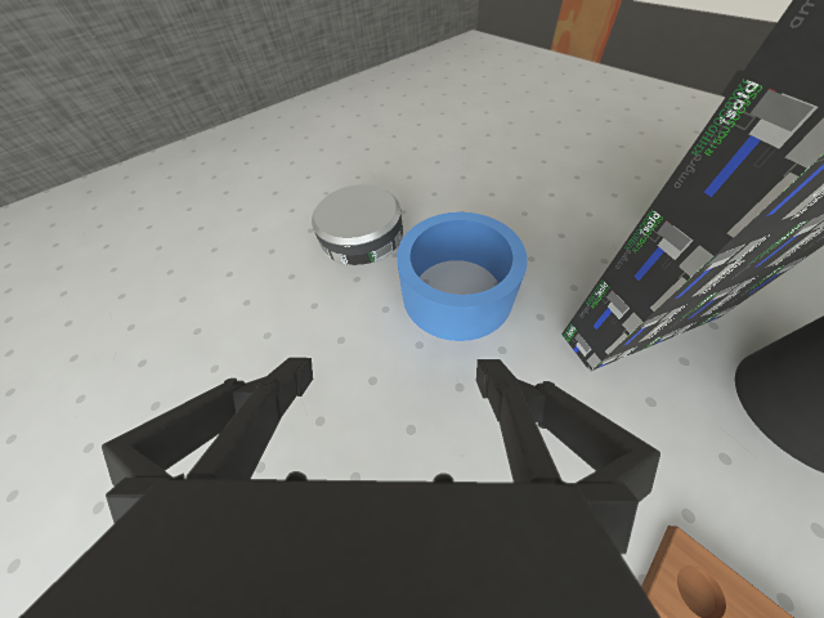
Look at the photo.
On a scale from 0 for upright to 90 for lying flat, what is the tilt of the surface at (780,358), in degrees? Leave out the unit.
1
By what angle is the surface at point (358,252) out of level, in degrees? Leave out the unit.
90
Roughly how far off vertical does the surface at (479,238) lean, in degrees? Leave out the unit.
0
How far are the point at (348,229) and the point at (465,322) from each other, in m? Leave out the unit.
0.135
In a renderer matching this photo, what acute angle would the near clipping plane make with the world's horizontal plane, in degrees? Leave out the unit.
34
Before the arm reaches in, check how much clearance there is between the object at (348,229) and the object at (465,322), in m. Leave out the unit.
0.028
